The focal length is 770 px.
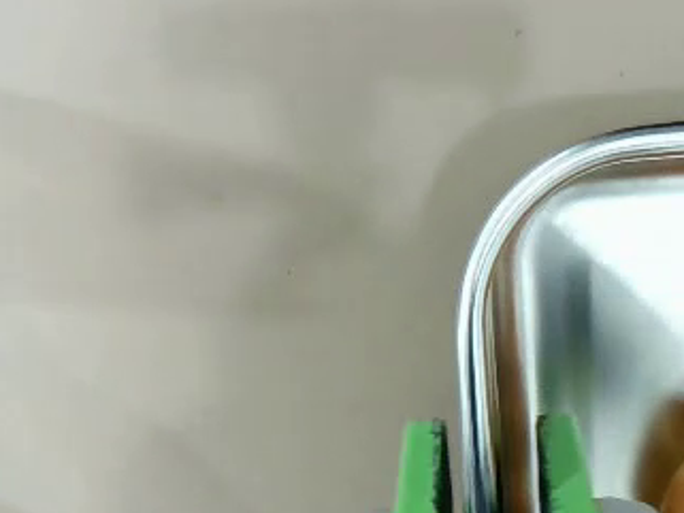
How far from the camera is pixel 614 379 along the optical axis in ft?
0.520

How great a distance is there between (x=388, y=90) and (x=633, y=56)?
0.052 metres

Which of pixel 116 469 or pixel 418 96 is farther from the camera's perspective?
pixel 116 469

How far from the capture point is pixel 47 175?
0.175 metres

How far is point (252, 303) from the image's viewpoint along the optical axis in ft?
0.565

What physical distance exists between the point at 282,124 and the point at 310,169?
0.011 m

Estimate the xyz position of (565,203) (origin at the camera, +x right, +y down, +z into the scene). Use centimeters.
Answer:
(4.6, -1.1, 15.3)

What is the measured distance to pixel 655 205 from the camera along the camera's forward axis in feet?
0.491

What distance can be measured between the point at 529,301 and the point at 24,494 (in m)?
0.145

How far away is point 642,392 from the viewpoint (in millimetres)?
158

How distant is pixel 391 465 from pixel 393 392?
0.060 ft

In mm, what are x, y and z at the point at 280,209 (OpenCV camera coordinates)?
(-13, -10, 167)

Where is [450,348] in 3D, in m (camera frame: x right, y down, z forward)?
(0.023, 0.020, 0.166)

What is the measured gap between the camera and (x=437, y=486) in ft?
0.401

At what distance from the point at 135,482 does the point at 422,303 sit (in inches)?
3.48

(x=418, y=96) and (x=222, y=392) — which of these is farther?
(x=222, y=392)

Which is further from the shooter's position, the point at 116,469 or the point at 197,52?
the point at 116,469

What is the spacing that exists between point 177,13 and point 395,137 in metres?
0.055

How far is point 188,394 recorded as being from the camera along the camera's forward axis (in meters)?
0.180

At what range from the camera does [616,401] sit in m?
0.159

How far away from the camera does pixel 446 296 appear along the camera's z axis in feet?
0.540
